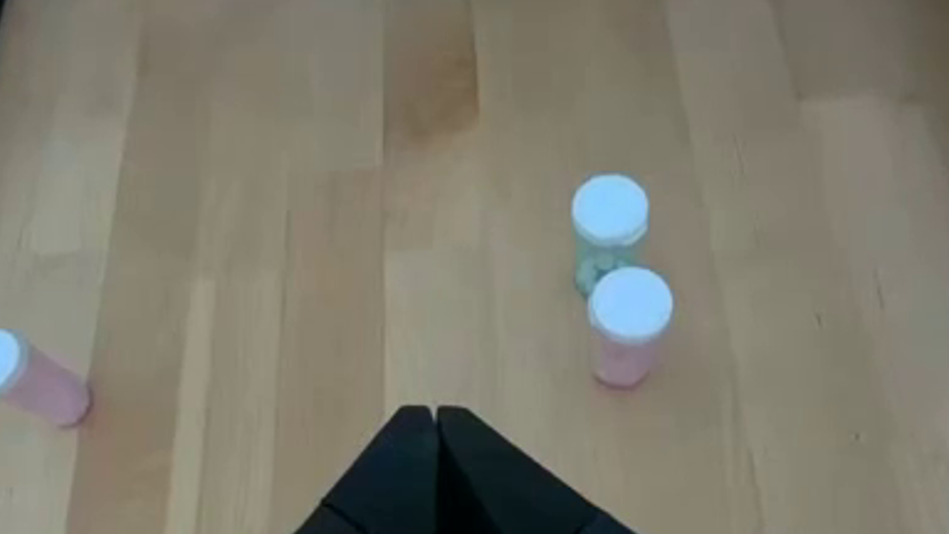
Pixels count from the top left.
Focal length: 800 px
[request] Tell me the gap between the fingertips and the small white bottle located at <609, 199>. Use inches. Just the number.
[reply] 8.0
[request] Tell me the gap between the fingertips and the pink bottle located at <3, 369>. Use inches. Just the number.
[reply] 9.9
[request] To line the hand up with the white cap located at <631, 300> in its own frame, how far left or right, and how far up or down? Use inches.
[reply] 3.2 to the right, 1.4 down
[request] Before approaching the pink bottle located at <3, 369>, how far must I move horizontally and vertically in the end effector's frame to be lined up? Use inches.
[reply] 5.9 to the left, 2.9 down
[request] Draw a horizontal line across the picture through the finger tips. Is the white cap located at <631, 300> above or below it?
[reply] above
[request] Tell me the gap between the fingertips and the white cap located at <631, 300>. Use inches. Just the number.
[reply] 7.1
